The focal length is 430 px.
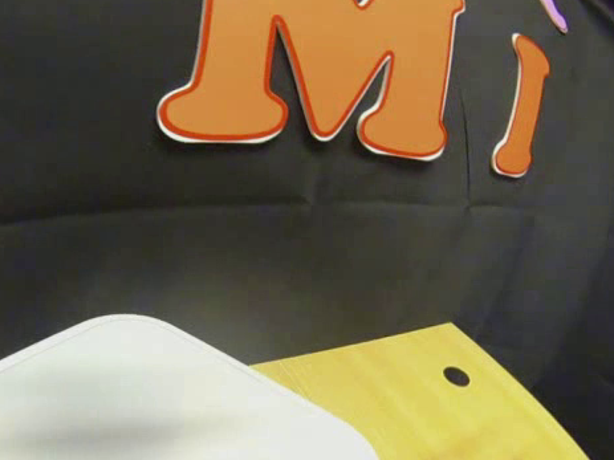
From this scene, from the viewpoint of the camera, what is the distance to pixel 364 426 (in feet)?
1.877

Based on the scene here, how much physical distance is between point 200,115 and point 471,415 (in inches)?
25.96

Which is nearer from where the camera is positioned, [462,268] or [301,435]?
[301,435]

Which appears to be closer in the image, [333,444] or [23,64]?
[333,444]

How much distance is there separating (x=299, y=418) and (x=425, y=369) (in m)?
0.598

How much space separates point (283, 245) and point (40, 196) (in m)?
0.264

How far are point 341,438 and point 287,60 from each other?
0.329 meters

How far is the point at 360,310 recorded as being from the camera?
66.2 centimetres

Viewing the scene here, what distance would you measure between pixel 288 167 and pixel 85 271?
227 mm

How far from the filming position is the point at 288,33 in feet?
1.122

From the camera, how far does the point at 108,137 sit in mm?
302

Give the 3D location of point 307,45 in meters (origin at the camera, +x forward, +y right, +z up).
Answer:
(0.358, 0.020, 0.189)

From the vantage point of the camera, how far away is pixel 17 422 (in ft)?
0.501

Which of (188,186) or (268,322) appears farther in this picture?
(268,322)

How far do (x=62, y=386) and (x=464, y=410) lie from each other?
0.675 meters

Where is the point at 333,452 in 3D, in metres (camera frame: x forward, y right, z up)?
(0.197, 0.023, -0.126)

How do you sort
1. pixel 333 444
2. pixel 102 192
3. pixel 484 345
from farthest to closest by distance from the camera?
pixel 484 345 > pixel 102 192 > pixel 333 444

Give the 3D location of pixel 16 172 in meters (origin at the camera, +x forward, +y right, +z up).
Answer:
(0.271, -0.212, 0.062)

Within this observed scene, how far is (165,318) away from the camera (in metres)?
0.443

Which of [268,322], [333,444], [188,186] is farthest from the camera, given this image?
[268,322]

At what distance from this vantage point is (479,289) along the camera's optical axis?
2.851 feet

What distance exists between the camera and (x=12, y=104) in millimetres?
244

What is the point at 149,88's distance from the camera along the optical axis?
303 mm
